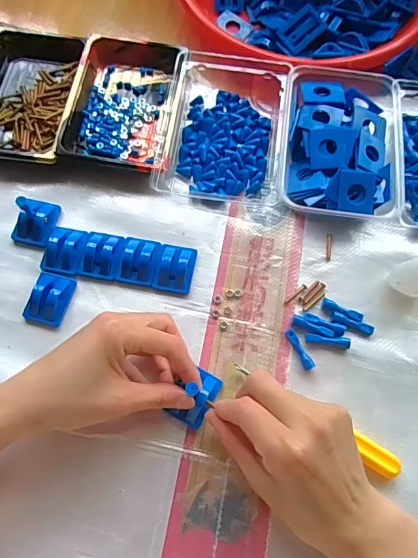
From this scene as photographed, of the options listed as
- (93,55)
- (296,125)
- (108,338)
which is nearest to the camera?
(108,338)

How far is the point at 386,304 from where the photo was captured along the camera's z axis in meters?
0.380

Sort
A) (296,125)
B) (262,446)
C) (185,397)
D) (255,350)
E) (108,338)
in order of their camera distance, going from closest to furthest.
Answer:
(262,446), (108,338), (185,397), (255,350), (296,125)

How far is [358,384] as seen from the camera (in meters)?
0.352

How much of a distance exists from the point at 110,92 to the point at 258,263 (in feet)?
0.828

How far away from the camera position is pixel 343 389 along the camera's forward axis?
1.146 ft

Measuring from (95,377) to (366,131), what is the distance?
339 millimetres

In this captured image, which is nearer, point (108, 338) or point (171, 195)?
point (108, 338)

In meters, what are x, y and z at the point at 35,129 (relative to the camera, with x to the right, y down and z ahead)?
(-0.180, -0.154, 0.435)

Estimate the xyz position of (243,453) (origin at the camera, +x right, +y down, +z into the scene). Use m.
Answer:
(0.025, 0.124, 0.297)

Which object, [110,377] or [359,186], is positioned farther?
[359,186]

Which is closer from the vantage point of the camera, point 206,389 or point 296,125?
point 206,389

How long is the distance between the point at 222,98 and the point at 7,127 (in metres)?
0.229

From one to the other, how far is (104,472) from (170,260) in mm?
180

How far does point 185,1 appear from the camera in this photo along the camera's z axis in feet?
1.576

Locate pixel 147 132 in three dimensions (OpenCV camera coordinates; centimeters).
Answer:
(-6.5, -15.3, 44.1)

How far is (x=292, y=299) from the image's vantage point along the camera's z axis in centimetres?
37.6

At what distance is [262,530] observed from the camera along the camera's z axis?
0.310 metres

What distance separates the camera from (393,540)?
10.65 inches

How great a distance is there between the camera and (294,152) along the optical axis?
1.375 ft

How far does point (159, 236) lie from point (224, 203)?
0.072 m

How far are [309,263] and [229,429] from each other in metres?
0.172

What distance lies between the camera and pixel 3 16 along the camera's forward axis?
0.491 metres
